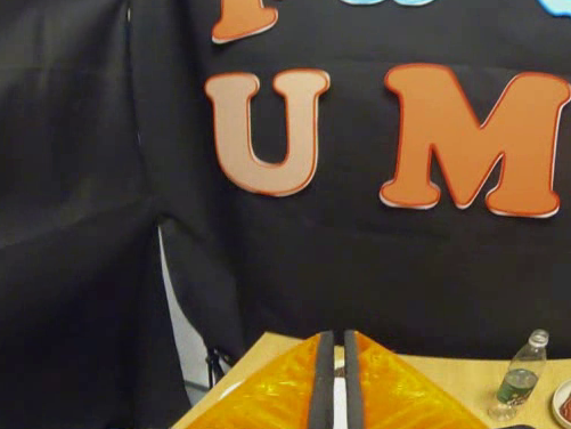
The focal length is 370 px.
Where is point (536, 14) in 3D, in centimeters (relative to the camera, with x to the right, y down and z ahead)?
(46.8, -43.2, 47.1)

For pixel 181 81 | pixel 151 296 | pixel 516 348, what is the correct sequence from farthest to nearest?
pixel 151 296
pixel 181 81
pixel 516 348

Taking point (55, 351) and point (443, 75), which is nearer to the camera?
point (443, 75)

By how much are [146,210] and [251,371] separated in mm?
614

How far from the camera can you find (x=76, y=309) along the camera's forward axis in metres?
0.814

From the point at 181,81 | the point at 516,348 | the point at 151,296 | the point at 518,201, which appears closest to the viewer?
the point at 518,201

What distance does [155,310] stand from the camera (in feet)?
3.746

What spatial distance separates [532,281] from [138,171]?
1.079 meters

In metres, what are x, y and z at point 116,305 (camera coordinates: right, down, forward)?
(-0.501, 0.306, 0.965)

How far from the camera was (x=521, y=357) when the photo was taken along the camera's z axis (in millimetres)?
435

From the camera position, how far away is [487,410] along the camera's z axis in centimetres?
50.9

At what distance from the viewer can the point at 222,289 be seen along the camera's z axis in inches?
46.56

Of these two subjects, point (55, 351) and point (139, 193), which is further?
point (139, 193)

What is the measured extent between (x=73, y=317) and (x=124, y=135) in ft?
1.934

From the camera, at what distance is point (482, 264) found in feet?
2.191

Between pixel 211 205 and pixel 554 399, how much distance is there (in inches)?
40.73

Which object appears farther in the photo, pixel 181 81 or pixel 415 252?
pixel 181 81

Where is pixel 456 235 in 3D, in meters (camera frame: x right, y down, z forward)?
(0.345, 0.054, 0.681)

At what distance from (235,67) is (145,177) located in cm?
46.7

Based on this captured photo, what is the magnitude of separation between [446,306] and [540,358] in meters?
0.323

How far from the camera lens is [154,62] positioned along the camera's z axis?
95.7 centimetres

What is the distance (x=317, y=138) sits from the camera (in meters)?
0.781

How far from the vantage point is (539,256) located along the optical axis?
1.974 ft
